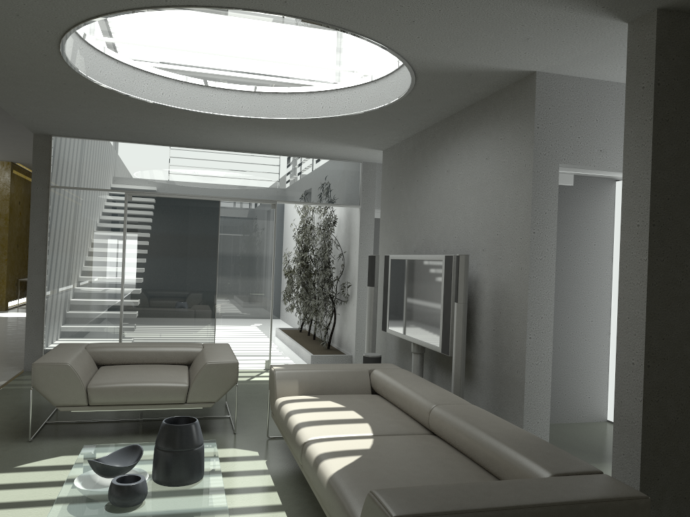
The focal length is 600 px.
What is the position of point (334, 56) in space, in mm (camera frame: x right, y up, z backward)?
(-81, 1567, -4624)

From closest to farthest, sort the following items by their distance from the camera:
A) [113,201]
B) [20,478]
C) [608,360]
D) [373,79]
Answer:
1. [20,478]
2. [608,360]
3. [373,79]
4. [113,201]

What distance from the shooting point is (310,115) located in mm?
5499

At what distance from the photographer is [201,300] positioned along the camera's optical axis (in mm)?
7237

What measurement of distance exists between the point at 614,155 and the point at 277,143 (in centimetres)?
378

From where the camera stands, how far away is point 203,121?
5.83 metres

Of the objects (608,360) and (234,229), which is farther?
(234,229)

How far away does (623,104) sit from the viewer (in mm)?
4147

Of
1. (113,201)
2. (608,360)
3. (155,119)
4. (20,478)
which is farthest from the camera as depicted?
(113,201)

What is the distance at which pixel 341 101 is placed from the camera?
5.35 meters

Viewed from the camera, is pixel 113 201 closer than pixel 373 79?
No

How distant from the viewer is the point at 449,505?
79.6 inches

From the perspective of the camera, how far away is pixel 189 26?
4.14 metres

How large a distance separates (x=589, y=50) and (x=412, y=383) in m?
2.35

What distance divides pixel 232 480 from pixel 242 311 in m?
3.78

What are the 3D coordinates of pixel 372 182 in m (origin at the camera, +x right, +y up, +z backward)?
(0.37, 1.00, -7.85)

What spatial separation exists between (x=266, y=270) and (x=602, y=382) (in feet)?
14.1

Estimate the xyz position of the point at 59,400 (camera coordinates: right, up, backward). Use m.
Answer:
(-2.07, -1.03, -4.34)

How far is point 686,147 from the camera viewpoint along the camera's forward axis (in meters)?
3.01

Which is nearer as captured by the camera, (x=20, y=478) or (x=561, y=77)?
(x=20, y=478)

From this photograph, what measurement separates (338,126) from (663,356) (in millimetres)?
3728

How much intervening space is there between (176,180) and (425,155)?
3.15m

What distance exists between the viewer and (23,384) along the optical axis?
6138 millimetres
